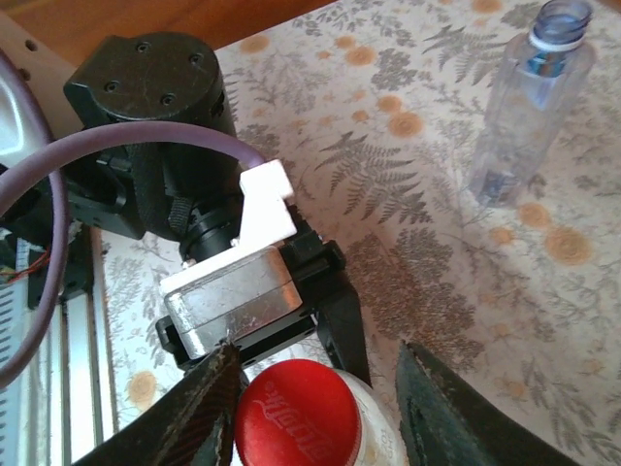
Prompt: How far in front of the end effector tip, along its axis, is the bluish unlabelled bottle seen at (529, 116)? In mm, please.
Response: around 215 mm

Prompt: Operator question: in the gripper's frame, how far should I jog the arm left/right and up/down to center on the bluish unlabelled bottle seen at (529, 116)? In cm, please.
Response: right 15.7 cm, up 2.6 cm

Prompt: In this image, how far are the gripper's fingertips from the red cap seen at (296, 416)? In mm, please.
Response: around 16 mm

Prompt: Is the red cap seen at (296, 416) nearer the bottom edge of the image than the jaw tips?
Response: yes

